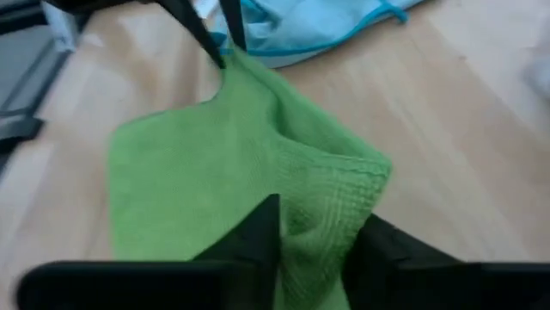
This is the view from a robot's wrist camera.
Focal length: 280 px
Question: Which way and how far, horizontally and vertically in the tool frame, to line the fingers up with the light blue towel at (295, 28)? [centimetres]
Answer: right 0.6, up 7.6

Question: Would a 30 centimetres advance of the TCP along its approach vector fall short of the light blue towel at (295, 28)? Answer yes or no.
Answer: No

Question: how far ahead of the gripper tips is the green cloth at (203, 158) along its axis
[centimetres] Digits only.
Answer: 9.3

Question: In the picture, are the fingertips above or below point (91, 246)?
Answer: Above

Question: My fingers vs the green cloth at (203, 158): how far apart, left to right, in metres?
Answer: left 0.064

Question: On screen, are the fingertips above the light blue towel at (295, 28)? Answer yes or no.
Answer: No

